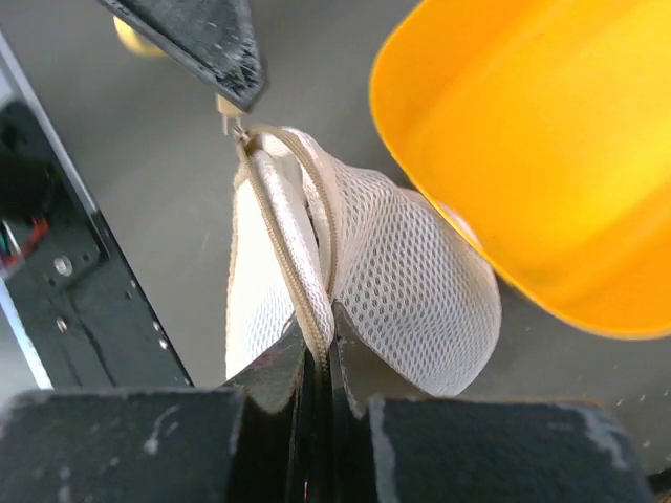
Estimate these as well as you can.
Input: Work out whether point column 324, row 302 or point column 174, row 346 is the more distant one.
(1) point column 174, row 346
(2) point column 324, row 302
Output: 1
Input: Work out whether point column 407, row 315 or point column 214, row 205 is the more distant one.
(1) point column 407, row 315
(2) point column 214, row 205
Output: 2
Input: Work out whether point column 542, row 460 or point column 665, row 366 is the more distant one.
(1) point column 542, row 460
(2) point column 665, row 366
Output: 2
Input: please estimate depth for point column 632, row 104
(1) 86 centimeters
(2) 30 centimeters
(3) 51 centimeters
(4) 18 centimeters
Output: 2
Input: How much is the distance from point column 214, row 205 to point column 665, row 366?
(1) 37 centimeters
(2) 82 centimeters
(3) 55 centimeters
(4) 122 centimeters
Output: 1
